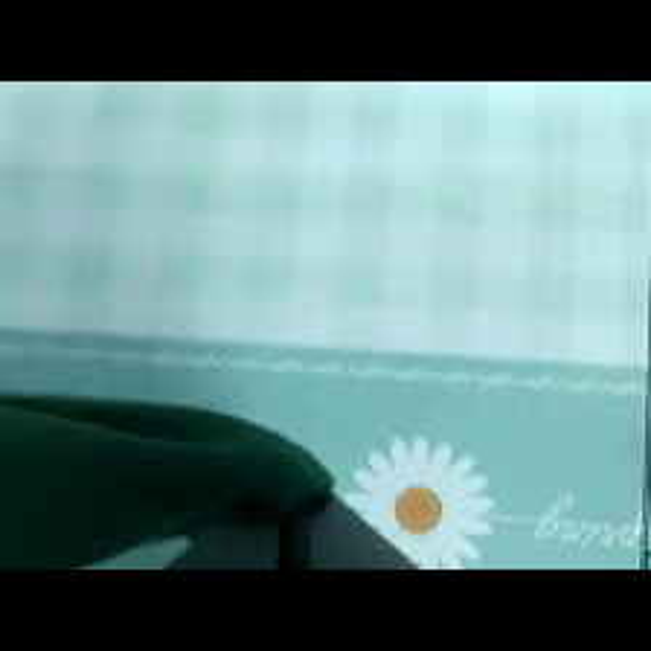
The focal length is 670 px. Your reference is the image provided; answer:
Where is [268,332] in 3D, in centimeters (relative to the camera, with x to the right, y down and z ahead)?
(-1.2, -2.5, 57.5)

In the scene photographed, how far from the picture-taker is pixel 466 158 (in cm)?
59.5

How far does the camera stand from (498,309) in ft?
1.87

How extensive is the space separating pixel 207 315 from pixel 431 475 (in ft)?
0.77

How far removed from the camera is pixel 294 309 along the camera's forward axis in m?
0.58

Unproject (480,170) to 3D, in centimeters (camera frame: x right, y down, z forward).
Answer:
(17.6, -17.0, 59.2)

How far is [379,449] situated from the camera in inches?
21.86

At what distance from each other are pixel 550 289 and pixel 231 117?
0.32 metres

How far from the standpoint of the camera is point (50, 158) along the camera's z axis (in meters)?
0.62

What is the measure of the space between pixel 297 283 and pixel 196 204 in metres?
0.12

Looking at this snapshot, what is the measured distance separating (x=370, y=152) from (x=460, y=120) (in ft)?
0.28

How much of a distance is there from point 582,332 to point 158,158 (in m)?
0.41

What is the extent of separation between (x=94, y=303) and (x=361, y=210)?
0.824ft

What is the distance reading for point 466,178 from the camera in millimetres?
592

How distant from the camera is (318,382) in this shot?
1.856 ft

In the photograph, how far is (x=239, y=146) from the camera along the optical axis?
2.007ft

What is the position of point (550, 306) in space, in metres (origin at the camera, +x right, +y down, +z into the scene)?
(0.228, -0.047, 0.568)

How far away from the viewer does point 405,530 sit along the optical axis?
55.0 cm
